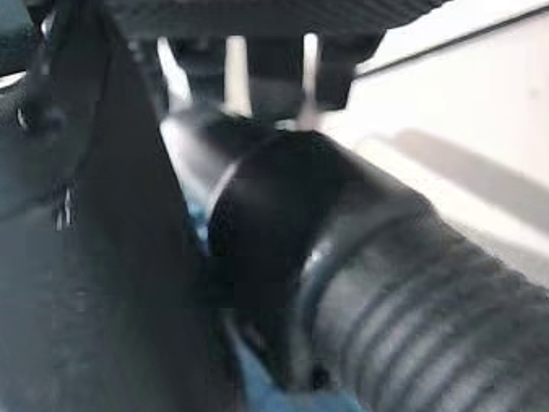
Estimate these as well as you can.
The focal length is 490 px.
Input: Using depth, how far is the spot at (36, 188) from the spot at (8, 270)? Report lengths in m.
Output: 0.014
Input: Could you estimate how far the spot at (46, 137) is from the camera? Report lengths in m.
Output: 0.057
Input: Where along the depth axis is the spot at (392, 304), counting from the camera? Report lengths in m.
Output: 0.084
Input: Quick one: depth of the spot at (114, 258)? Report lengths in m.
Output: 0.069
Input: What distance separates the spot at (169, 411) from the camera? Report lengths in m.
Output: 0.082
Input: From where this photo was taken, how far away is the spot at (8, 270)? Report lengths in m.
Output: 0.064
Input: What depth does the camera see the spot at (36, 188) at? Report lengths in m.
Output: 0.059
